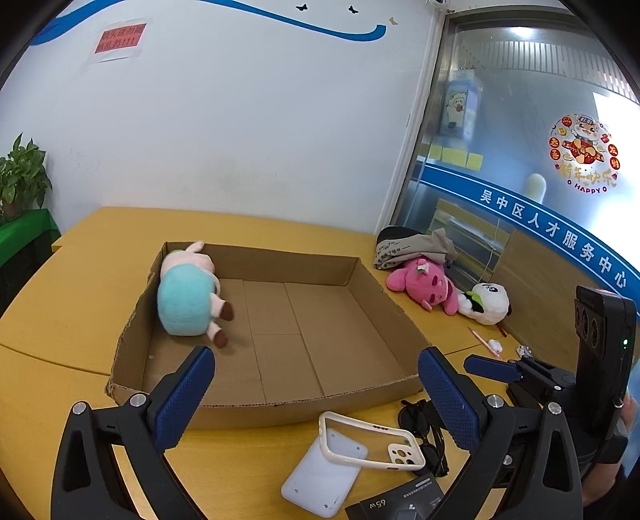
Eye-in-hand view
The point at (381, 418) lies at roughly 31 centimeters from the camera.
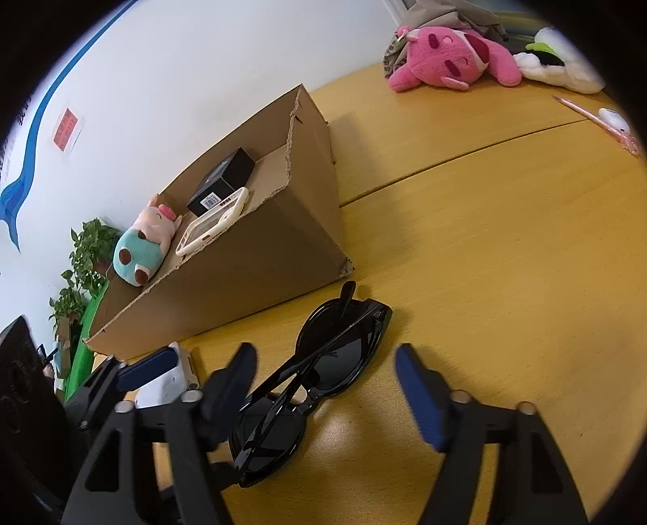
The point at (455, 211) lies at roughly 15 centimeters from the camera.
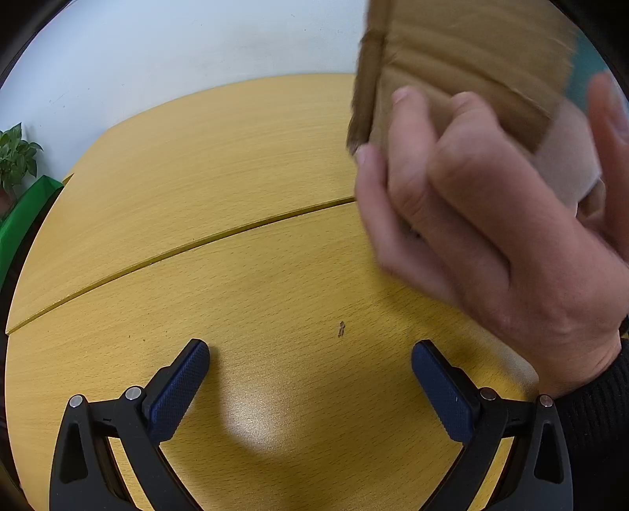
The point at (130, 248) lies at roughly 17 centimeters from the camera.
